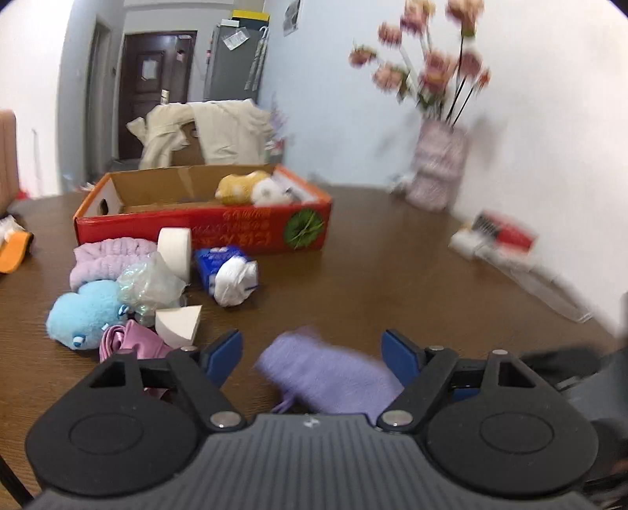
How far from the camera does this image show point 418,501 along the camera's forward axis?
3.4 cm

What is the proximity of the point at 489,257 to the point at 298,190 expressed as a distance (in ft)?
1.235

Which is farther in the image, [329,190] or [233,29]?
[233,29]

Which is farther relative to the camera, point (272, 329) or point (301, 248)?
point (301, 248)

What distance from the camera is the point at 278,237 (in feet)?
1.227

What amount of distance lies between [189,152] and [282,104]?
1302 millimetres

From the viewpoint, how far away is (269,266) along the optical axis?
35.6cm

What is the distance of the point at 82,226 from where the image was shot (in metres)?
0.245

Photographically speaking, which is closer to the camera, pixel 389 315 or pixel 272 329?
pixel 272 329

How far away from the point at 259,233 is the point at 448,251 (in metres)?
0.340

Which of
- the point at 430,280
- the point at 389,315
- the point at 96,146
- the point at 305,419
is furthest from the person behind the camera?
the point at 96,146

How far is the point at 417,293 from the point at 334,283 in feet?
0.352

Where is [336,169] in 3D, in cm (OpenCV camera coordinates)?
(11.3, -44.1, 135.4)

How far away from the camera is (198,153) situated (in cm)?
103.8

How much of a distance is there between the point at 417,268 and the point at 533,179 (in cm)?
41.2

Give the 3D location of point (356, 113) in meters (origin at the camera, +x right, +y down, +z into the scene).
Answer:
(0.186, -0.645, 1.155)

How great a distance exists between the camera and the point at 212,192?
1.701 ft

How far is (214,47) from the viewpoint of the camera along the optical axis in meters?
2.211

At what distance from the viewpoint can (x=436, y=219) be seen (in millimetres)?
651

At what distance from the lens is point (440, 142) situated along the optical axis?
63.0 cm

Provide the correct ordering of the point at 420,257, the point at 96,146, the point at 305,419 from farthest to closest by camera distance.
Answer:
1. the point at 96,146
2. the point at 420,257
3. the point at 305,419

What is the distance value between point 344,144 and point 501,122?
2.643ft

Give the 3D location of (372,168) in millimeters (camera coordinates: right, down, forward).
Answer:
(233, -369, 1097)
